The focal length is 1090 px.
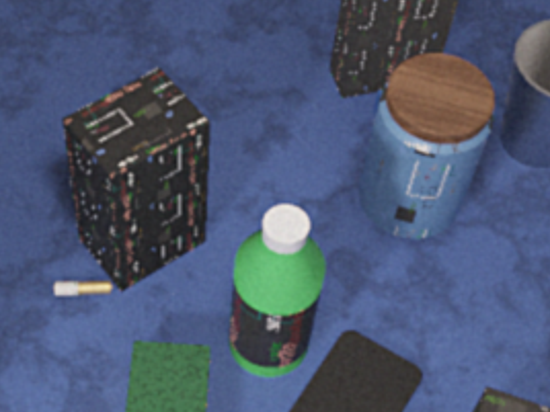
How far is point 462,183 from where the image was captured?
2.838 ft

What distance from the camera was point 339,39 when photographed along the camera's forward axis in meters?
0.97

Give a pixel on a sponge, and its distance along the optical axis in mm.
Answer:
[167,406], 778 mm

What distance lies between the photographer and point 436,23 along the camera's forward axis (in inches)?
37.49

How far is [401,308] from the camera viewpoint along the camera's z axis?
878mm

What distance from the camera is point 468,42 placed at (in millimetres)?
1053

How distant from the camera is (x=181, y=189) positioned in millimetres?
813

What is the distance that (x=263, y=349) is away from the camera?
0.80 m
